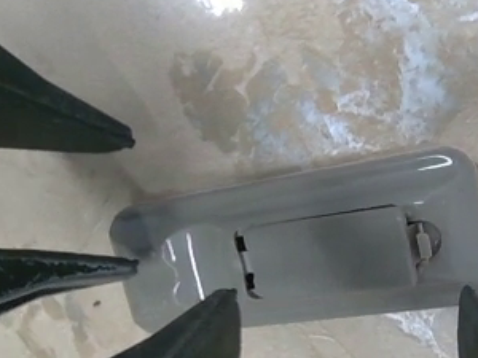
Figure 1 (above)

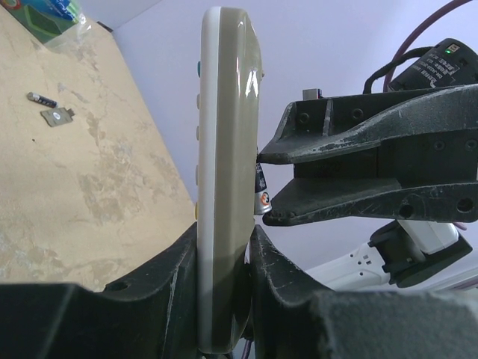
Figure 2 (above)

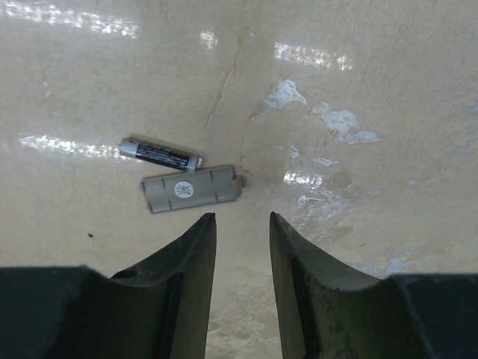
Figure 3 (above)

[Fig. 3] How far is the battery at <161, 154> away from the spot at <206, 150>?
2.5 cm
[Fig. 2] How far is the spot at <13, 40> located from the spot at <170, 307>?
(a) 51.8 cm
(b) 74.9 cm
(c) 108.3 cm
a
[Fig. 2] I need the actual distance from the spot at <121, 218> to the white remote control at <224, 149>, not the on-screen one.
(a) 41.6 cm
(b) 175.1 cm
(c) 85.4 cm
a
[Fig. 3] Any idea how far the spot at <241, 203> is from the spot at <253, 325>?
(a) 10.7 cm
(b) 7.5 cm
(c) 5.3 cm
a
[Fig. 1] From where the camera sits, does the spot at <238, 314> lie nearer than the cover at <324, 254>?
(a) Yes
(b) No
a
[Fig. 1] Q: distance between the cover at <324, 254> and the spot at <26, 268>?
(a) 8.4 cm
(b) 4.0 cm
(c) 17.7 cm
a
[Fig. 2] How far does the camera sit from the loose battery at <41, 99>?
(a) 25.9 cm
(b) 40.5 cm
b
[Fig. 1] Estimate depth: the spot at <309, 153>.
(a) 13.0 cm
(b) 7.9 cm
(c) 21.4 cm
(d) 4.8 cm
c
